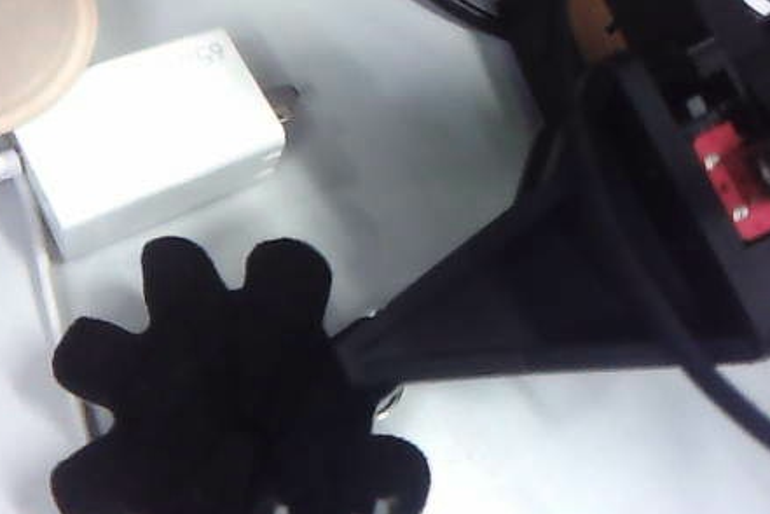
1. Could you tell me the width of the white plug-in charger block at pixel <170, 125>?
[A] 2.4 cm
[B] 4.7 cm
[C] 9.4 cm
B
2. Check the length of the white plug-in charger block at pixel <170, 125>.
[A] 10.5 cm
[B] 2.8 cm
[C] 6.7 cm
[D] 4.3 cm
C
